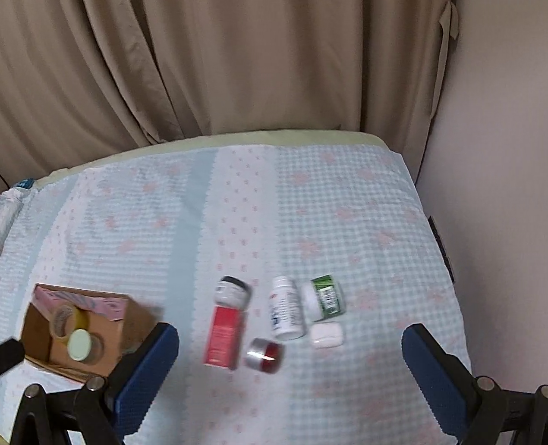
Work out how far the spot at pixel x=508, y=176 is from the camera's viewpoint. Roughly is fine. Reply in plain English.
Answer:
362 millimetres, roughly.
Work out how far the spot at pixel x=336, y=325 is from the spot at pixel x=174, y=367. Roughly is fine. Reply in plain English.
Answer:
Somewhere around 281 millimetres.
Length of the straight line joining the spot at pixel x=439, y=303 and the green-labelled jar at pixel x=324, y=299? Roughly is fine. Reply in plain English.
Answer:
Around 225 millimetres.
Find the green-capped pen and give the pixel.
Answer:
No green-capped pen in view, so I can't say.
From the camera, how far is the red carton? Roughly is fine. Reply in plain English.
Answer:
Its depth is about 370 millimetres.
